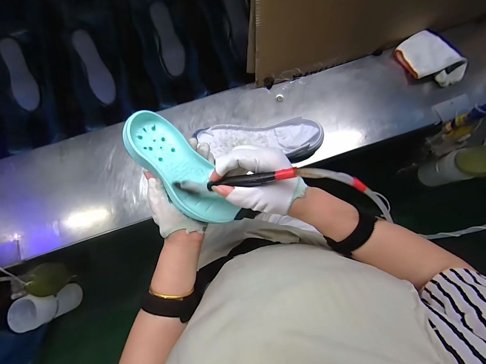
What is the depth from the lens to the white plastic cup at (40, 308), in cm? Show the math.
Edges: (7, 321), (83, 292)
True span across the line of sight ~ 19.4 cm
Span in the image = sqrt((83 - 7)**2 + (321 - 292)**2) = 81 px
Focal length ~ 230 px
Distance from the camera = focal length * true span / span in the image = 230 * 19.4 / 81 = 55.1 cm
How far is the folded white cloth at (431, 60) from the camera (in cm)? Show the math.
Edges: (406, 38), (458, 81)
True span across the line of sight ~ 15.3 cm
Span in the image = sqrt((458 - 406)**2 + (81 - 38)**2) = 67 px
Distance from the camera = focal length * true span / span in the image = 230 * 15.3 / 67 = 52.5 cm
